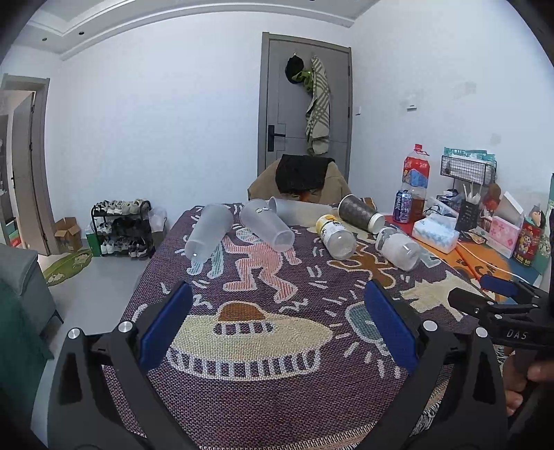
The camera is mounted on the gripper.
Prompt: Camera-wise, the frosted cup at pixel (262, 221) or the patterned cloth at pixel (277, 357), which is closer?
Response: That would be the patterned cloth.

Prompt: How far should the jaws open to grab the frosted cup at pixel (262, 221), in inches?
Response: 2.6 in, roughly.

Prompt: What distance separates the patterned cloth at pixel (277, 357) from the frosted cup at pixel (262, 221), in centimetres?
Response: Roughly 32.9 cm.

